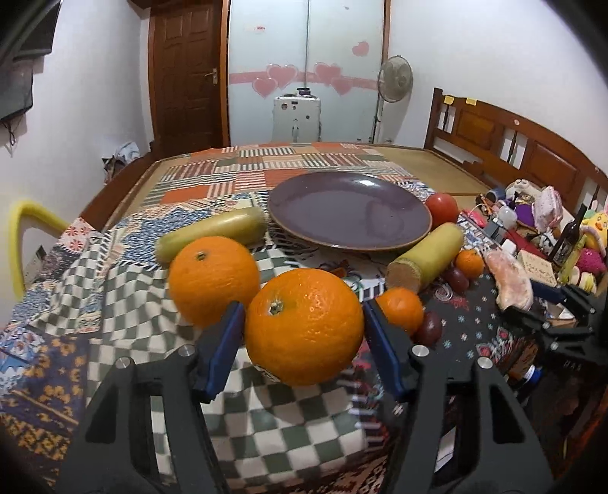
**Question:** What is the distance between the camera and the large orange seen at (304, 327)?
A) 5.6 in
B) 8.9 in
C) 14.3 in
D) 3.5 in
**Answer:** D

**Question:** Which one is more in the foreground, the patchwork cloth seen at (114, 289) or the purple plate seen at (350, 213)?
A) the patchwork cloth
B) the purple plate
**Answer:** A

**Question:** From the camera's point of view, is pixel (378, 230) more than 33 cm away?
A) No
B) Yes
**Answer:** A

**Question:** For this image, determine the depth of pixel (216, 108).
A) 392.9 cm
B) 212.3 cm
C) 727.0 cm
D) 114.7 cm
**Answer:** B

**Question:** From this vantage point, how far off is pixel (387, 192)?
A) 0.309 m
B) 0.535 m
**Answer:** A

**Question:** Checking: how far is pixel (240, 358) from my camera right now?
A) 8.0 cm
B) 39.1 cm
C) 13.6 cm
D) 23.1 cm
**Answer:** C

